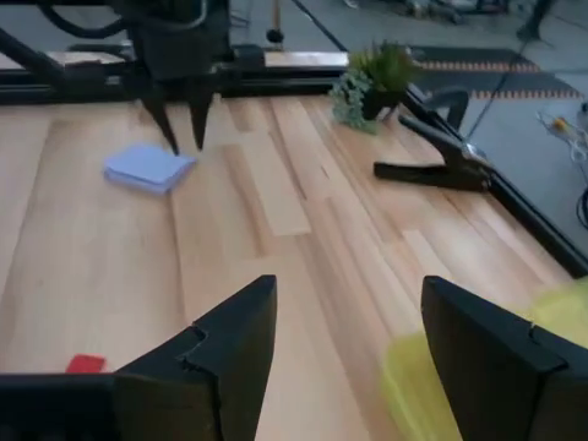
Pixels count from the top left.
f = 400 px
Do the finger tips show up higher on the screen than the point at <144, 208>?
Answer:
No.
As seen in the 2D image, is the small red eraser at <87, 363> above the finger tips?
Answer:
No.
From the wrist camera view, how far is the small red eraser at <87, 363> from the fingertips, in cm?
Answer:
The small red eraser at <87, 363> is 25.8 centimetres away.
